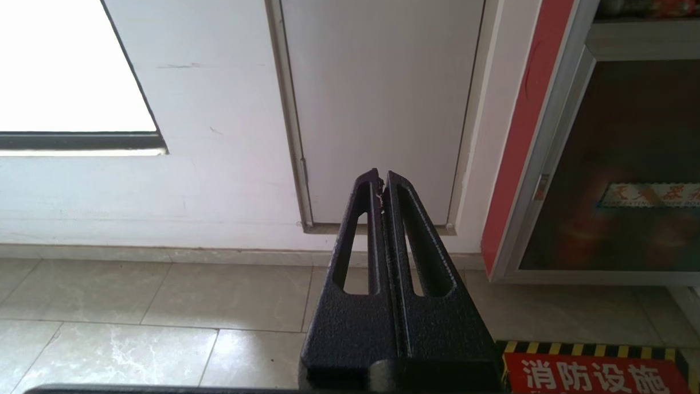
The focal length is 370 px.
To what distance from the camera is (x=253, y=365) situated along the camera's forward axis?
1229mm

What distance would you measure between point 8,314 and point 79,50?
1.087m

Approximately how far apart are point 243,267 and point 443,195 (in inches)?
33.73

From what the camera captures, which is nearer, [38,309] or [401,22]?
[401,22]

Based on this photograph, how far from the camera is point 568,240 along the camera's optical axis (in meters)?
1.100

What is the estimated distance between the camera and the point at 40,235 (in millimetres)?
1566

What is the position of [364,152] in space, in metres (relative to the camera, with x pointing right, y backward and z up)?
(0.049, -1.200, 0.143)

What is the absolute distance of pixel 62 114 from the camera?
1.252m

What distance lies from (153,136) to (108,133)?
0.577 ft

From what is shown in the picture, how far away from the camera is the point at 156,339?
1.321m

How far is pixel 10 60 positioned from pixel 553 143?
1.578 meters

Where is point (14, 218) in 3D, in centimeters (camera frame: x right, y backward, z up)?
(-137.1, -150.9, -9.0)

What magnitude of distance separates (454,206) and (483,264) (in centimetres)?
29.7

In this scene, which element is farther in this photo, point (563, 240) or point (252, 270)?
point (252, 270)

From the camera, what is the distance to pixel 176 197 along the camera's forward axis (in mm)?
1353

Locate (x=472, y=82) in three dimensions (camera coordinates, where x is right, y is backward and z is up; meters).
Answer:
(0.338, -1.030, 0.316)

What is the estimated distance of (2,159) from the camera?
130.8cm

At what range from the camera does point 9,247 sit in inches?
63.59

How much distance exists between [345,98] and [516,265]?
0.748 meters

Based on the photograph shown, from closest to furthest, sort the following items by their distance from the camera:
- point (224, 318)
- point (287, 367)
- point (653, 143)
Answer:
point (653, 143) < point (287, 367) < point (224, 318)

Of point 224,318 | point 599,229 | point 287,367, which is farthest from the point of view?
point 224,318

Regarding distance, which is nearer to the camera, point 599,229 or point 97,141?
point 599,229

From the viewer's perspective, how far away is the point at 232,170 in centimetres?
124.8
